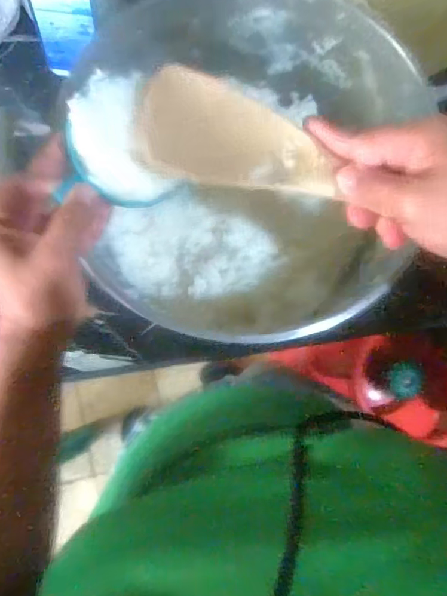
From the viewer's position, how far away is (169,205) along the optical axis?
50.5cm

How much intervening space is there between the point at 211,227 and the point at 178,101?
230 millimetres

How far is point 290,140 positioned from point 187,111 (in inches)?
2.46

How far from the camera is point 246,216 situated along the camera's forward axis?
502 mm

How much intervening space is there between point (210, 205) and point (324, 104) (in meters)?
0.159

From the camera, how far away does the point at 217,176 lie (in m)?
0.276

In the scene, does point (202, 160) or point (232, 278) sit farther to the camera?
point (232, 278)

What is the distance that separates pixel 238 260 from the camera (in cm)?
47.2

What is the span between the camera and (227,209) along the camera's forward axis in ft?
1.651

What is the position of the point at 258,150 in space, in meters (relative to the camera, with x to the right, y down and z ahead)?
(0.020, -0.088, 0.279)

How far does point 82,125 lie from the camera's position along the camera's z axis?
0.284 metres

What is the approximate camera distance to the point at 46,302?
0.913ft

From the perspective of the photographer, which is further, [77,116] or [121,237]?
[121,237]

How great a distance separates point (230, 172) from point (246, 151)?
0.62 inches

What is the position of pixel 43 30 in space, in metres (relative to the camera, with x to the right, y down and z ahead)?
(-0.208, -0.309, 0.525)

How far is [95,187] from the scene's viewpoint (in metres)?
0.288

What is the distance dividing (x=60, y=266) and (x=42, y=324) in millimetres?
37

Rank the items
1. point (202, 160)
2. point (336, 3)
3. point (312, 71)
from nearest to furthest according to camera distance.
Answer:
point (202, 160) → point (336, 3) → point (312, 71)

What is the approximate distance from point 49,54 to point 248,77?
0.244 metres

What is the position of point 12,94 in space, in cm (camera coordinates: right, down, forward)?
(-28.0, -27.1, 60.1)

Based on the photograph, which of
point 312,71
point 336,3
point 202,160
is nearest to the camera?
point 202,160

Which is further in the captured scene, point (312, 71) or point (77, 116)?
point (312, 71)

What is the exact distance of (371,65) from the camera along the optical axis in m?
0.419
